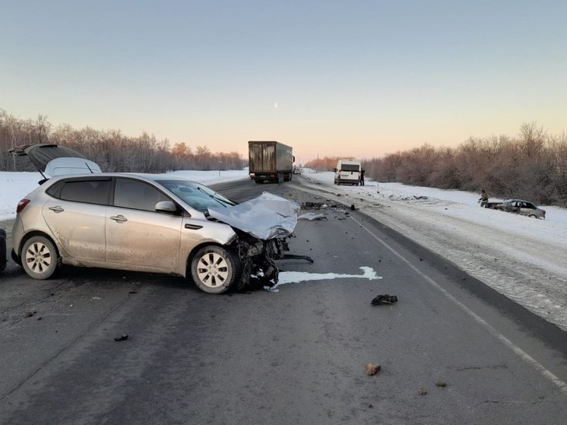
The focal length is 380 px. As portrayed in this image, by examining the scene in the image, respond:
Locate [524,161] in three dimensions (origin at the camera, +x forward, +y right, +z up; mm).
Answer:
(34094, 21552, 4548)

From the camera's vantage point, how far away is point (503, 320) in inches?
185

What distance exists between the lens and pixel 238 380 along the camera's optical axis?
3.26m

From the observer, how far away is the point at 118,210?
575 cm

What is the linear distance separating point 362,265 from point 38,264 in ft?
18.5

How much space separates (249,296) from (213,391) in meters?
2.41

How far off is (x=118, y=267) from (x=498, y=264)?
7125 mm

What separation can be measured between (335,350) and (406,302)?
6.17ft

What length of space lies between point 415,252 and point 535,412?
244 inches

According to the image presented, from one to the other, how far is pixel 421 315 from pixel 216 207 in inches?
131

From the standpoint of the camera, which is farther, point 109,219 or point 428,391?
point 109,219

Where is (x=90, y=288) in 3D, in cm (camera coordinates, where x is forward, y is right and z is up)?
(572, -289, -114)

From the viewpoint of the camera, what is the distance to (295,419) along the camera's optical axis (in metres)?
2.74

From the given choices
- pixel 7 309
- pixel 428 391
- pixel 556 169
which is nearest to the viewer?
pixel 428 391

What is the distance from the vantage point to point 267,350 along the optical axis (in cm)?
385

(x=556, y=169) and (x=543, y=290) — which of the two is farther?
(x=556, y=169)

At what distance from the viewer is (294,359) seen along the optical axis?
12.1ft

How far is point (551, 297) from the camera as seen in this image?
5.62 metres

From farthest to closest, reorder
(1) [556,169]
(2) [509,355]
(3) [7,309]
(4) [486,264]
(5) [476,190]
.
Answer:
(5) [476,190] → (1) [556,169] → (4) [486,264] → (3) [7,309] → (2) [509,355]

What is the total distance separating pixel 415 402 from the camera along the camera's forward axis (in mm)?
2969

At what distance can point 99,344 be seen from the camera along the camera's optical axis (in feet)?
12.8

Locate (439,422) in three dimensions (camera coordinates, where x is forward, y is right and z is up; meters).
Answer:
(2.72, 1.11, -1.49)

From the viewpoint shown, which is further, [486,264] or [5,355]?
[486,264]
